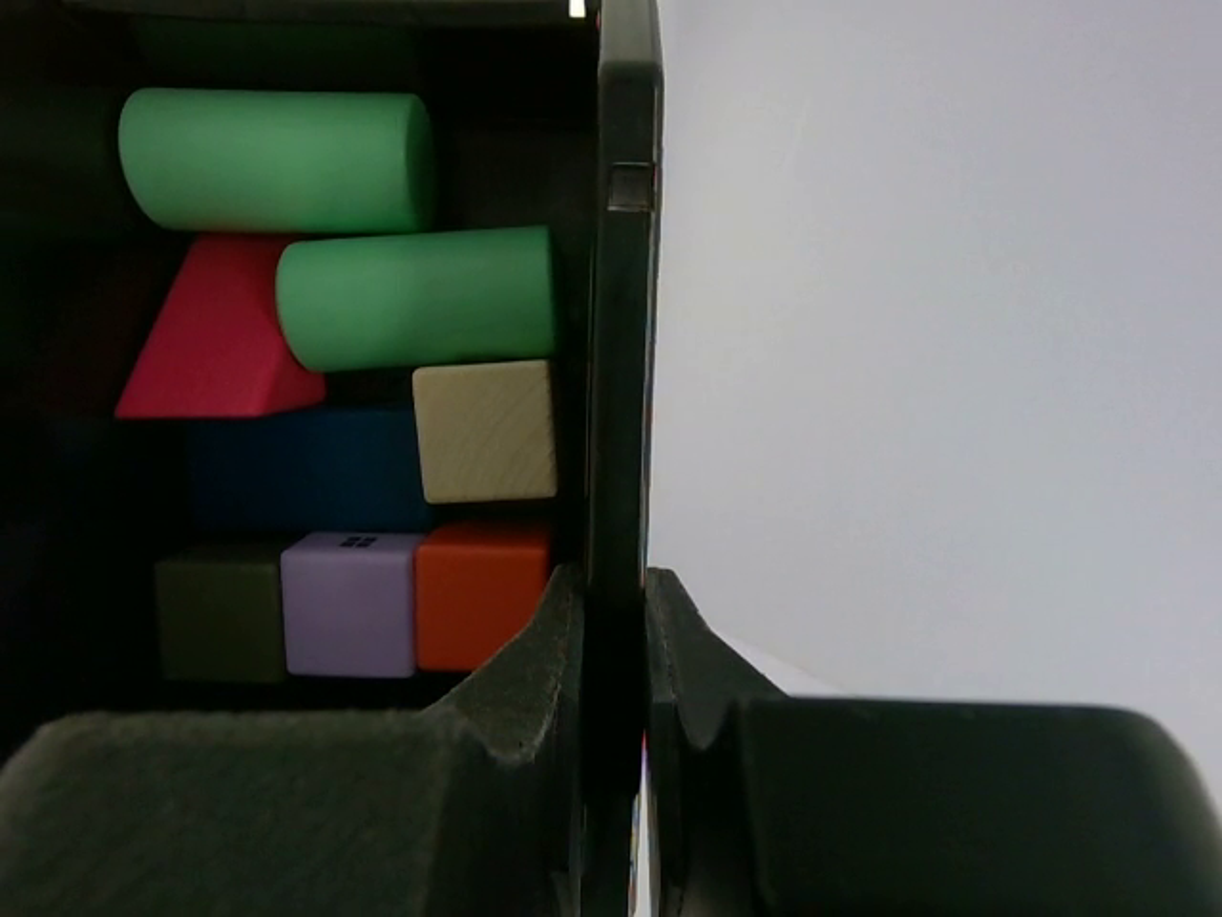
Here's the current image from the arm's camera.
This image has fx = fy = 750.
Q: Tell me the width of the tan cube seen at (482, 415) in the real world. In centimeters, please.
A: approx. 2.9 cm
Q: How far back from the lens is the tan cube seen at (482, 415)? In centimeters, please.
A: approx. 16.1 cm
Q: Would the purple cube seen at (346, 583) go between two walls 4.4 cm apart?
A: yes
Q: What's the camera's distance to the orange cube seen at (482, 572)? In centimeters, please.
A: approx. 16.6 cm
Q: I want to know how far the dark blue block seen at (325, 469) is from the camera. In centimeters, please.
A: approx. 18.2 cm
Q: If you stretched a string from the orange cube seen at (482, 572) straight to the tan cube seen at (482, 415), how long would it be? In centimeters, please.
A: approx. 3.5 cm
